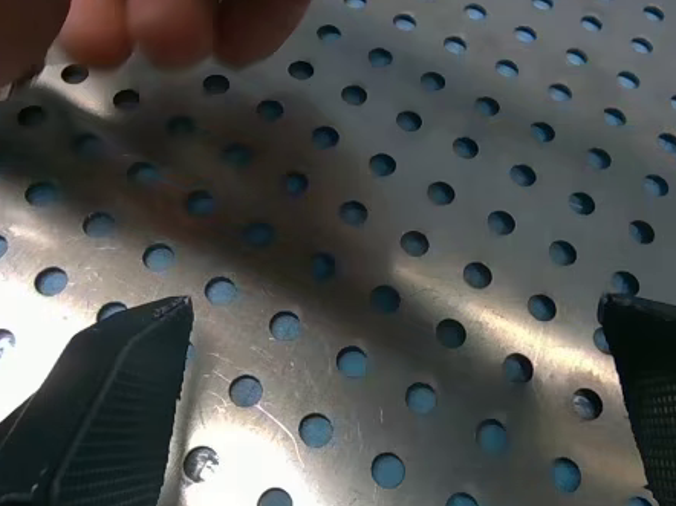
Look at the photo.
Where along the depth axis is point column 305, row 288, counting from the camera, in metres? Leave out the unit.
0.123
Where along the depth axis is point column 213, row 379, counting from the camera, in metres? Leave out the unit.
0.112
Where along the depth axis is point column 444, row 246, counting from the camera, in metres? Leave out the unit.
0.132
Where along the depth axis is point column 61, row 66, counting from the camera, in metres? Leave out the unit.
0.140
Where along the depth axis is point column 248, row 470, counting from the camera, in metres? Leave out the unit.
0.106
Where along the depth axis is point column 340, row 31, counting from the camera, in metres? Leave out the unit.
0.160
